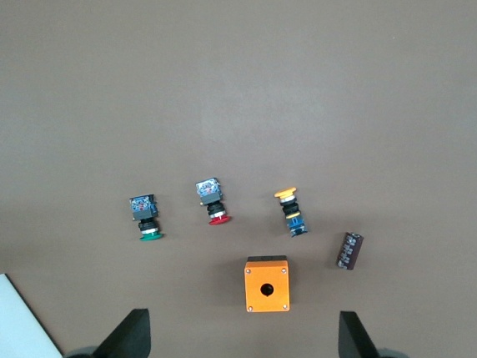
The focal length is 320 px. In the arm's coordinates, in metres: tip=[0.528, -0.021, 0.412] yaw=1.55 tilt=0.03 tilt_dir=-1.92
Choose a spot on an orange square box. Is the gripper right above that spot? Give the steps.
Orange square box: at (265, 271)
Spot straight below the gripper: (267, 210)
Gap right in the picture: about -0.003 m
Gap up in the picture: about -0.094 m
Picture right, in the arm's axes = (cos(yaw), sin(yaw)) = (cos(1.55), sin(1.55)) = (0.021, 1.000)
Picture up, in the arm's axes = (-sin(yaw), cos(yaw)) = (-1.000, 0.021)
Move = gap right * picture right + gap up * picture up = -0.003 * (0.021, 1.000) + (-0.094) * (-1.000, 0.021) = (0.094, -0.005) m
Goal = tip + move = (0.528, -0.021) + (0.094, -0.005) = (0.622, -0.026) m
Distance to move = sqrt(0.094^2 + (-0.005)^2) = 0.094 m
Lined up (within 0.02 m)? 0.094 >= 0.02, so no
